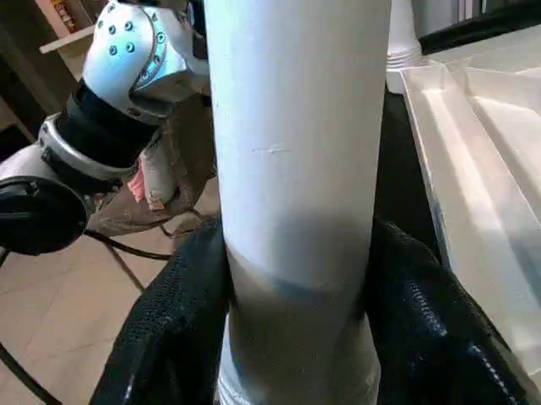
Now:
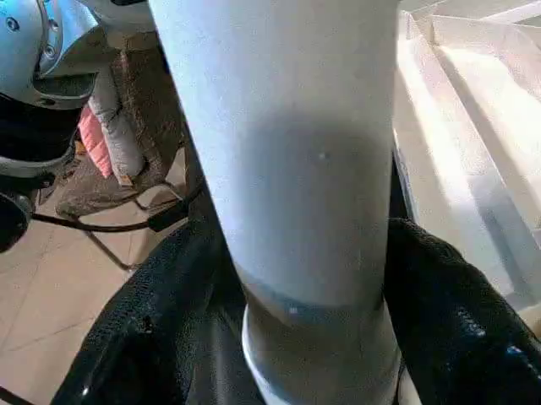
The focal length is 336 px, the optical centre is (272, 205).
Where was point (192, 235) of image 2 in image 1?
on the gripper
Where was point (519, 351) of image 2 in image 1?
on the gripper
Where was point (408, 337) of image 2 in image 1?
on the gripper
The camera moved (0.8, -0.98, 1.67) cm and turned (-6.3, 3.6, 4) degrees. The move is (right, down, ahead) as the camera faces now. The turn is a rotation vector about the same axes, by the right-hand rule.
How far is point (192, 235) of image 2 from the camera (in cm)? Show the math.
Match in image 1: it moves with the camera, so can't triangulate
Depth by eye ~ 7.6 cm
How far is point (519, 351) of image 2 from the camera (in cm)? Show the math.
Match in image 1: it moves with the camera, so can't triangulate
Depth by eye ~ 5.0 cm
